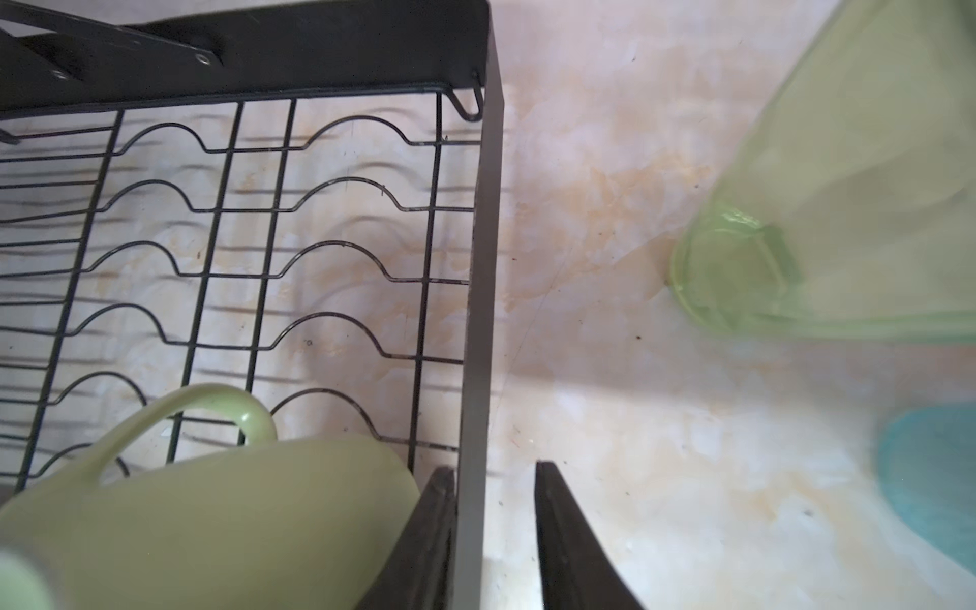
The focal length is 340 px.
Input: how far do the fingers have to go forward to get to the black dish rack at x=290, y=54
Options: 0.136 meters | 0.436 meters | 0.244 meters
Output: 0.136 meters
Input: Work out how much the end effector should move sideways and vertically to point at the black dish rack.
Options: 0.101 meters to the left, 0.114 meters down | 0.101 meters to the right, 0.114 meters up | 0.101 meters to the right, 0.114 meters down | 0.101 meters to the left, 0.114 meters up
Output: 0.101 meters to the left, 0.114 meters up
